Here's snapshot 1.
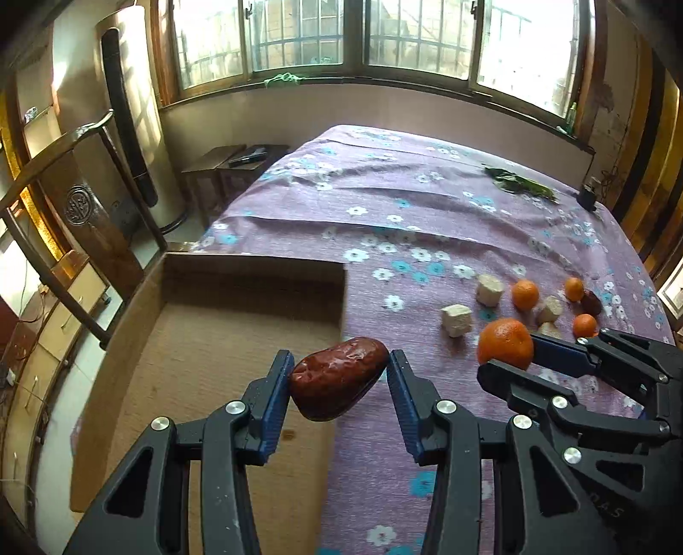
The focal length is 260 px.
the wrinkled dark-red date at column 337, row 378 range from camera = 10 cm
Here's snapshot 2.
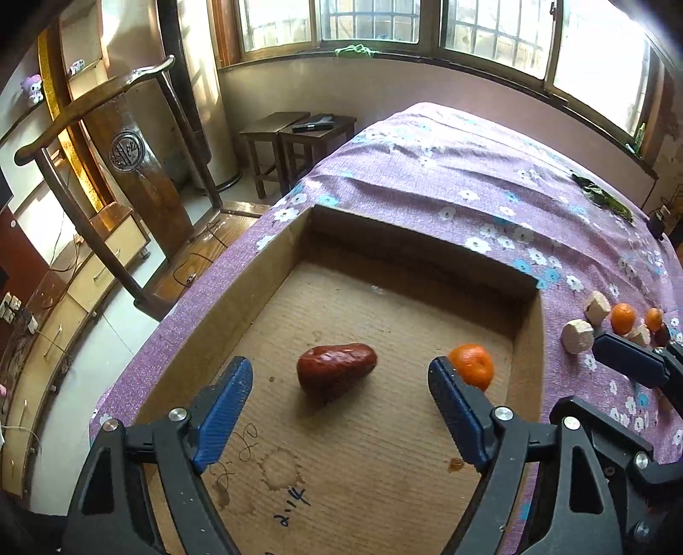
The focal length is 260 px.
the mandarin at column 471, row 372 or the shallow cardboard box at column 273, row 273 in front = the mandarin
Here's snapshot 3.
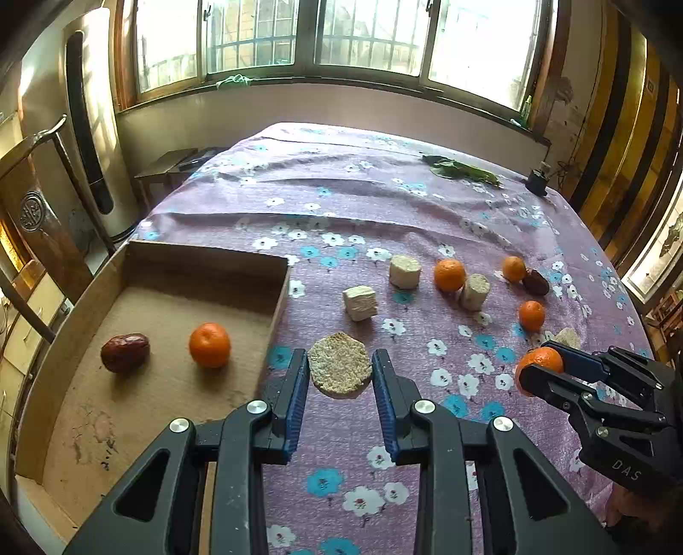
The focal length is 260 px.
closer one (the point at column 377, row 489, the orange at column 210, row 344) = the point at column 377, row 489
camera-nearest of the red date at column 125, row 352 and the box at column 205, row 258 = the red date
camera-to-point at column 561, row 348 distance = 13 cm
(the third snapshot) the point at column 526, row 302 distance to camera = 24 cm
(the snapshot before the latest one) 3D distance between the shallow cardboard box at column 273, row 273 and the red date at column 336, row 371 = 10 cm
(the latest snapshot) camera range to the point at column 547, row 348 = 13 cm
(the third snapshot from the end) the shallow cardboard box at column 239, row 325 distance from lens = 24 cm
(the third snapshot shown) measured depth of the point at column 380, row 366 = 11 cm
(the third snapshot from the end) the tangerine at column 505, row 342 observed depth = 12 cm
